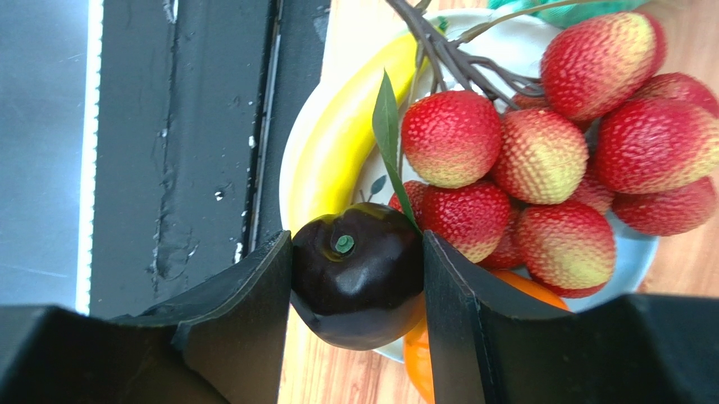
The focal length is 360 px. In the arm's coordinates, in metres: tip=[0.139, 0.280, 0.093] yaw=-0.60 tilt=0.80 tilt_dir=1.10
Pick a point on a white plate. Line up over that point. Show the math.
White plate: at (624, 261)
Spot straight below the gripper: (353, 242)
Gap right in the image ≈ 0.139 m
Gap up in the image ≈ -0.021 m
Image right, in the arm's axes = (cos(yaw), sin(yaw)) = (cos(-0.60), sin(-0.60)) = (0.825, -0.565)
Image up, in the arm's axes = (-sin(yaw), cos(yaw)) = (0.565, 0.825)
Move = gap right × image right + gap up × image up = 0.139 × (0.825, -0.565) + (-0.021) × (0.565, 0.825) = (0.103, -0.096) m
Goal = tip + move = (0.139, 0.280) + (0.103, -0.096) = (0.242, 0.184) m
Distance to move = √(0.103² + (-0.096)²) = 0.141 m
Lined up to begin with (within 0.02 m)? 0.141 ≥ 0.02, so no
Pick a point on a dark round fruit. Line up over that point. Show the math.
Dark round fruit: at (359, 274)
Spot straight below the gripper: (353, 242)
Gap right in the image ≈ 0.005 m
Gap up in the image ≈ -0.007 m
Image right, in the arm's axes = (cos(yaw), sin(yaw)) = (cos(-0.60), sin(-0.60)) = (0.825, -0.565)
Image up, in the arm's axes = (-sin(yaw), cos(yaw)) = (0.565, 0.825)
Move = gap right × image right + gap up × image up = 0.005 × (0.825, -0.565) + (-0.007) × (0.565, 0.825) = (0.000, -0.009) m
Goal = tip + move = (0.139, 0.280) + (0.000, -0.009) = (0.139, 0.271) m
Distance to move = √(0.000² + (-0.009)²) = 0.009 m
Lined up to begin with (within 0.02 m)? 0.009 < 0.02, so yes
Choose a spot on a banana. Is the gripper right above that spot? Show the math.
Banana: at (337, 134)
Spot straight below the gripper: (353, 242)
Gap right in the image ≈ -0.015 m
Gap up in the image ≈ 0.048 m
Image right, in the arm's axes = (cos(yaw), sin(yaw)) = (cos(-0.60), sin(-0.60)) = (0.825, -0.565)
Image up, in the arm's axes = (-sin(yaw), cos(yaw)) = (0.565, 0.825)
Move = gap right × image right + gap up × image up = -0.015 × (0.825, -0.565) + 0.048 × (0.565, 0.825) = (0.015, 0.048) m
Goal = tip + move = (0.139, 0.280) + (0.015, 0.048) = (0.154, 0.328) m
Distance to move = √(0.015² + 0.048²) = 0.050 m
Lined up (within 0.02 m)? 0.050 ≥ 0.02, so no
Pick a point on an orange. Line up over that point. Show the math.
Orange: at (418, 358)
Spot straight below the gripper: (353, 242)
Gap right in the image ≈ 0.027 m
Gap up in the image ≈ -0.063 m
Image right, in the arm's axes = (cos(yaw), sin(yaw)) = (cos(-0.60), sin(-0.60)) = (0.825, -0.565)
Image up, in the arm's axes = (-sin(yaw), cos(yaw)) = (0.565, 0.825)
Move = gap right × image right + gap up × image up = 0.027 × (0.825, -0.565) + (-0.063) × (0.565, 0.825) = (-0.013, -0.067) m
Goal = tip + move = (0.139, 0.280) + (-0.013, -0.067) = (0.126, 0.213) m
Distance to move = √((-0.013)² + (-0.067)²) = 0.068 m
Lined up to begin with (within 0.02 m)? 0.068 ≥ 0.02, so no
